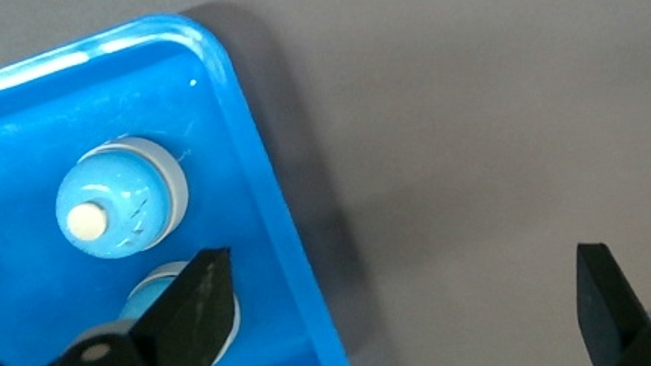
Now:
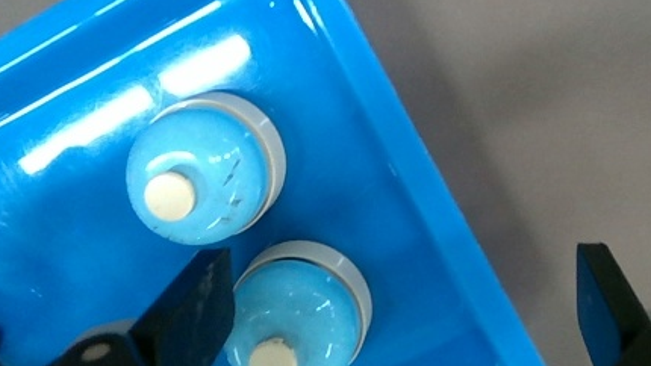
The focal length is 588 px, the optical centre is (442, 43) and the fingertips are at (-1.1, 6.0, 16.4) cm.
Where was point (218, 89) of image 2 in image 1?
[141, 136]
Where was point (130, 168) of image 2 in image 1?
[60, 194]
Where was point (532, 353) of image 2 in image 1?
out of view
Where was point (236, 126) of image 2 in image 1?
[148, 170]
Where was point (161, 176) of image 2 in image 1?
[82, 205]
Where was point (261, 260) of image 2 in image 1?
[152, 276]
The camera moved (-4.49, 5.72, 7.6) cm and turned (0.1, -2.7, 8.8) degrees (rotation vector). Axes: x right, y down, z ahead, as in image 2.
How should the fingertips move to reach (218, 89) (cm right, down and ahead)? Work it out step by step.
In image 1: (141, 136)
Lens distortion: small
Corrected for the turn = (141, 136) rotated by (-0.1, 2.7, -8.8) degrees = (192, 177)
Disparity in y = 177 − 89 = 88 px
Pixels from centre = 177 − 43 = 134 px
Depth = (focal length × move down − pixels from centre × move ahead) / disparity = (588 × 5.72 − 134 × 7.6) / 88 = (3363.36 − 1018.4) / 88 = 2344.96 / 88 = 26.6 cm
Right of the camera = (x − centre x) × depth / focal length = (218 − 442) × 26.6 / 588 = -10.1 cm
Down from the camera = (y − centre y) × depth / focal length = (89 − 43) × 26.6 / 588 = 2.1 cm
From the fingertips = (right, down, depth) − fingertips = (-10.1, 2.1, 26.6) − (-1.1, 6.0, 16.4) = (-9.0, -3.9, 10.2) cm
Between the fingers? no
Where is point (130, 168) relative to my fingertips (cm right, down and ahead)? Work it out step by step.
In image 1: (60, 194)
Lens distortion: small
Corrected for the turn = (60, 194) rotated by (-0.1, 2.7, -8.8) degrees = (125, 244)
Disparity in y = 244 − 168 = 76 px
Pixels from centre = 244 − 43 = 201 px
Depth = (focal length × move down − pixels from centre × move ahead) / disparity = (588 × 5.72 − 201 × 7.6) / 76 = (3363.36 − 1527.6) / 76 = 1835.76 / 76 = 24.2 cm
Right of the camera = (x − centre x) × depth / focal length = (130 − 442) × 24.2 / 588 = -12.8 cm
Down from the camera = (y − centre y) × depth / focal length = (168 − 43) × 24.2 / 588 = 5.1 cm
From the fingertips = (right, down, depth) − fingertips = (-12.8, 5.1, 24.2) − (-1.1, 6.0, 16.4) = (-11.7, -0.9, 7.8) cm
Between the fingers? no
